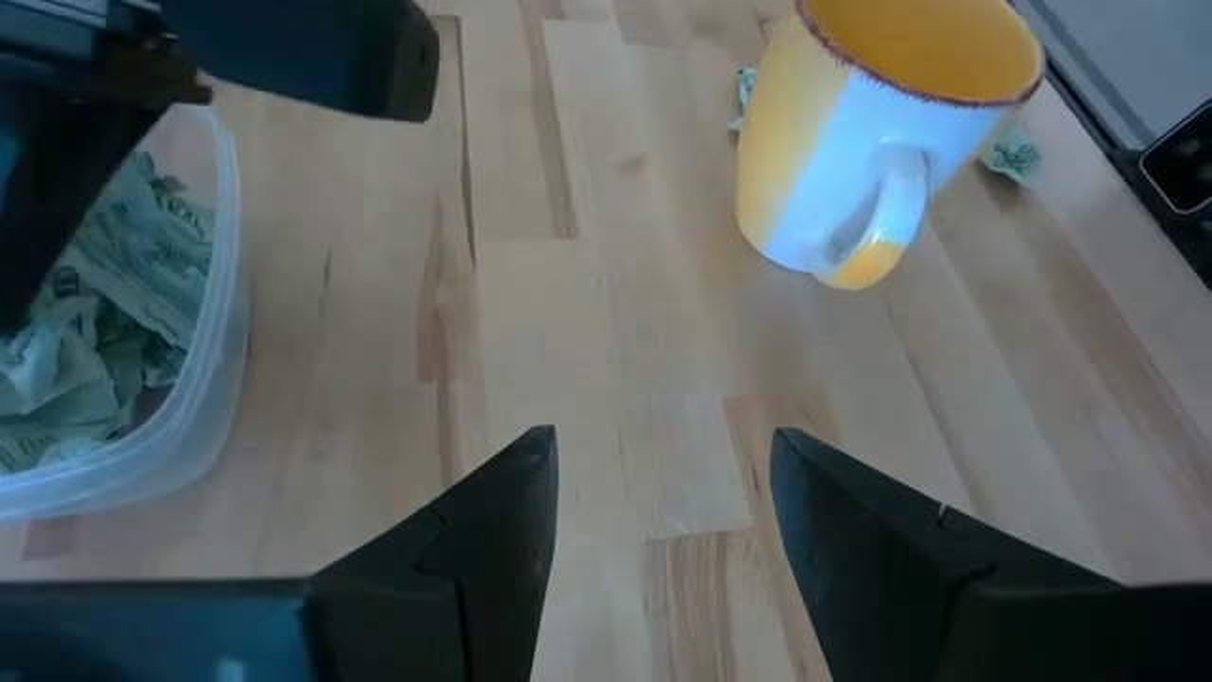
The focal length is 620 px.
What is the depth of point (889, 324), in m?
0.27
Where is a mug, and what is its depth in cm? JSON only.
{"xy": [932, 97], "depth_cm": 17.9}
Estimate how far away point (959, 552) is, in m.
0.06
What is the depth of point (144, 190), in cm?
19.0
